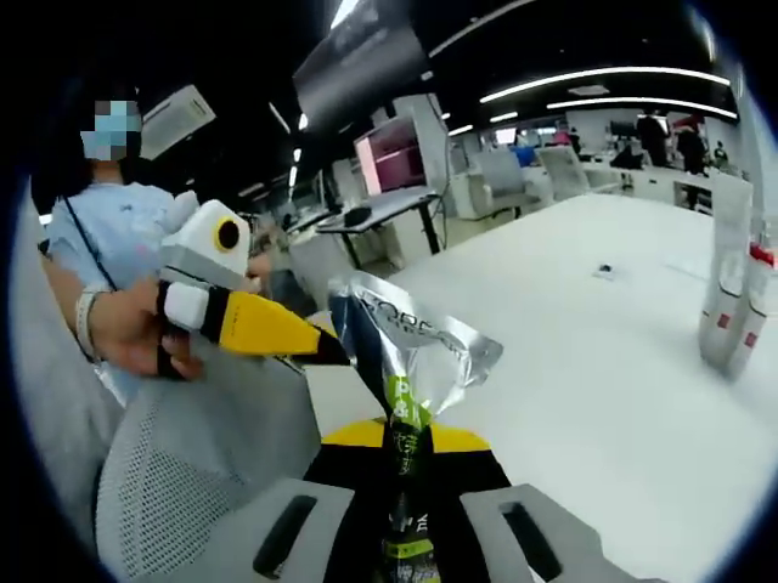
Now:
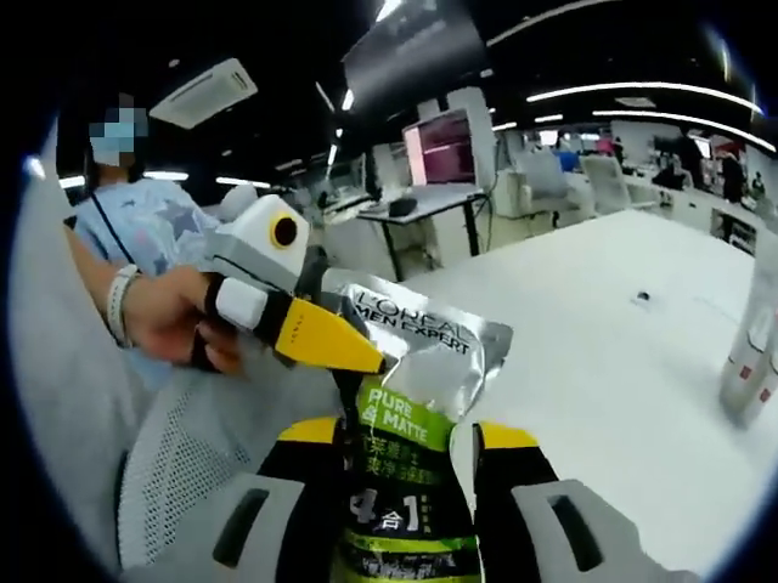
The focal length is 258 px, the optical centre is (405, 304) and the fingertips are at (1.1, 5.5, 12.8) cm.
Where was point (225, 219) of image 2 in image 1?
[171, 228]
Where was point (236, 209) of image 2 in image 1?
[180, 217]
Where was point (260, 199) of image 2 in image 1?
[203, 205]
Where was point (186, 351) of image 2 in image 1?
[151, 362]
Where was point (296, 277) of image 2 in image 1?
[241, 277]
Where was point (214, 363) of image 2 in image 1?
[180, 372]
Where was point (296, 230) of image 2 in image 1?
[238, 232]
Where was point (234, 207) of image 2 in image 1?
[178, 215]
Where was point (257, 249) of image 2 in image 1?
[203, 255]
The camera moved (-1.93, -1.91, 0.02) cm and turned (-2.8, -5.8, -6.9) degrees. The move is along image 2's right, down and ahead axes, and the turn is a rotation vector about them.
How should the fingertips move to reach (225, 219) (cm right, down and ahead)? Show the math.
In image 1: (171, 228)
Lens distortion: too large to triangulate
Depth by eye ≈ 15.2 cm
Right of the camera ≈ -13.6 cm
Down from the camera ≈ -6.4 cm
Offset = (right, down, depth) - fingertips = (-13.6, -6.4, 15.2) - (1.1, 5.5, 12.8) = (-14.7, -11.9, 2.4) cm
Would closing now pinch that exact spot? no
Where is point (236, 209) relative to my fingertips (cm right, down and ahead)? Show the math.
In image 1: (180, 217)
Lens distortion: too large to triangulate
Depth by eye ≈ 15.0 cm
Right of the camera ≈ -12.4 cm
Down from the camera ≈ -7.0 cm
Offset = (right, down, depth) - fingertips = (-12.4, -7.0, 15.0) - (1.1, 5.5, 12.8) = (-13.5, -12.5, 2.2) cm
Would closing now pinch that exact spot? no
